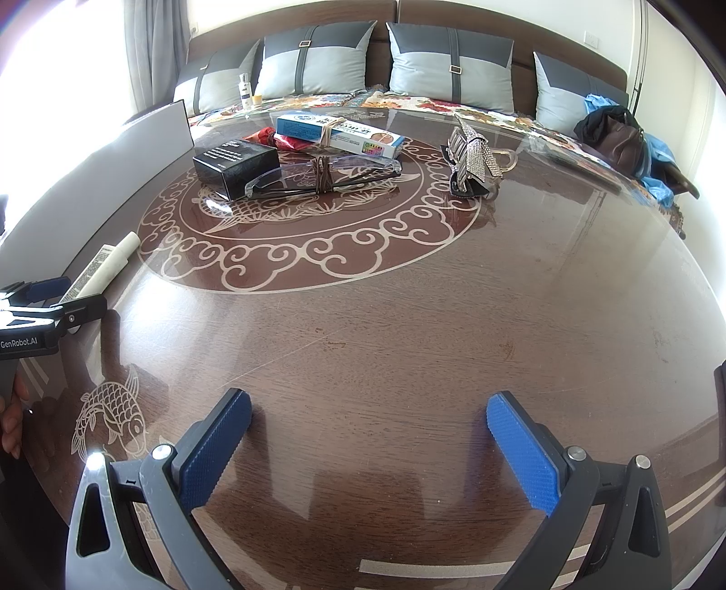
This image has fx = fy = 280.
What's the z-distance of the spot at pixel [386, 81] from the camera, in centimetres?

Roughly 95.8 cm from the viewpoint.

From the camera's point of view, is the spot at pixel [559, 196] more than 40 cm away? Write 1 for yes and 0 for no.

0

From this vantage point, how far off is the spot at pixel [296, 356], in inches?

Approximately 5.1 in.

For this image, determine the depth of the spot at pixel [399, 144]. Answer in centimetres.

I'd estimate 25.2 cm.

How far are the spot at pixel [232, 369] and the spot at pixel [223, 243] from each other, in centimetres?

roughly 10.6 cm

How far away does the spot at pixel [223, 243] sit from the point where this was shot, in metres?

Roughly 0.183 m.

